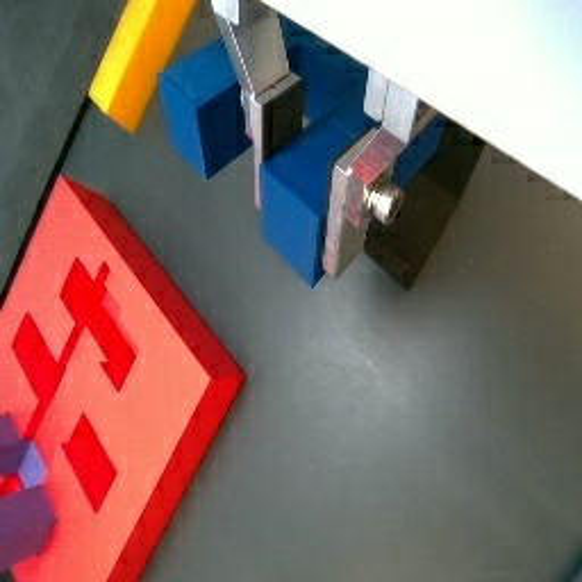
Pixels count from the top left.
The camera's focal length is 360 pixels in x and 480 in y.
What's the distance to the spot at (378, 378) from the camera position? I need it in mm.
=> Depth: 257 millimetres.
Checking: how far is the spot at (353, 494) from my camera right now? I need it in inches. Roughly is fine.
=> About 10 inches from the camera.
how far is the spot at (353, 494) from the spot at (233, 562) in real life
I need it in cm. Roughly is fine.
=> Approximately 11 centimetres.
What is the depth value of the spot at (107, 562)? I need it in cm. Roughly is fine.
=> 27 centimetres, roughly.
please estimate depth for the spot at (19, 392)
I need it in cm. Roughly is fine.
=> The depth is 33 centimetres.
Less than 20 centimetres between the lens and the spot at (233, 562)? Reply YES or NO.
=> NO
